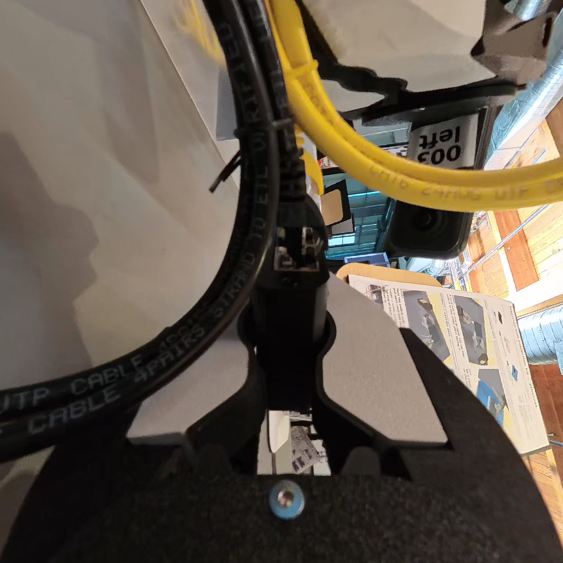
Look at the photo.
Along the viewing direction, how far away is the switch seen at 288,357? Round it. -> The switch seen at 288,357 sits about 9 cm away.
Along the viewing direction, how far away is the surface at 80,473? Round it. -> The surface at 80,473 sits about 5 cm away.
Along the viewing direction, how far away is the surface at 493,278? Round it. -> The surface at 493,278 sits about 460 cm away.
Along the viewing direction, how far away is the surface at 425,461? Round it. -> The surface at 425,461 sits about 6 cm away.
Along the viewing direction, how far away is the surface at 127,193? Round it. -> The surface at 127,193 sits about 17 cm away.
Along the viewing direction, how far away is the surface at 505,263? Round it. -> The surface at 505,263 sits about 384 cm away.
